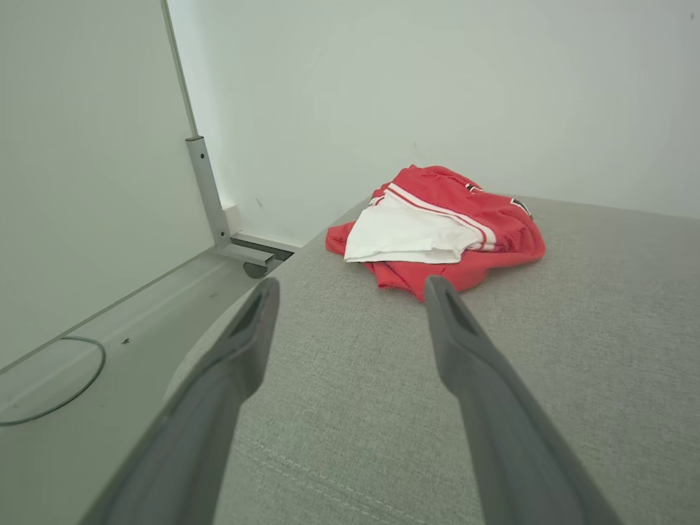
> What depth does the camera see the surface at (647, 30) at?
It's about 52.2 centimetres away.
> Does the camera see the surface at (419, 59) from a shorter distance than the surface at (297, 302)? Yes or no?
No.
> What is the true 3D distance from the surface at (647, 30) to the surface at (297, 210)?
approx 76.8 centimetres
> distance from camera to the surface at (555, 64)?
About 59.2 centimetres.
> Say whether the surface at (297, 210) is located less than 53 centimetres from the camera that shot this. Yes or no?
No.
